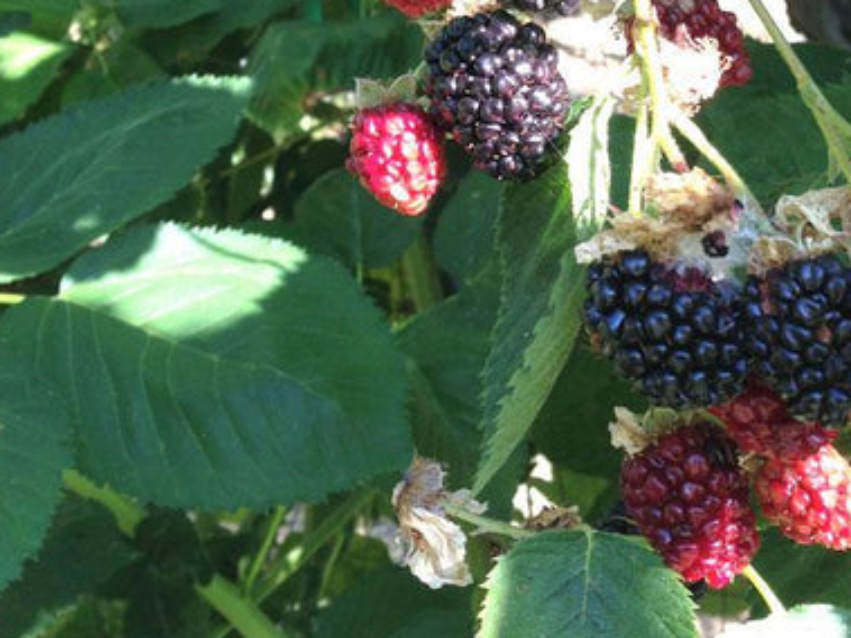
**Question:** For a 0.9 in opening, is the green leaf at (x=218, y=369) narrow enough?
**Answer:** no

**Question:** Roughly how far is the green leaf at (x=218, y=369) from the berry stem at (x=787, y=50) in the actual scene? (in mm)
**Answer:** About 146 mm, straight-line.

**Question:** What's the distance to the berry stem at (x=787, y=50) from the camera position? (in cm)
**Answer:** The berry stem at (x=787, y=50) sits about 29.8 cm away.

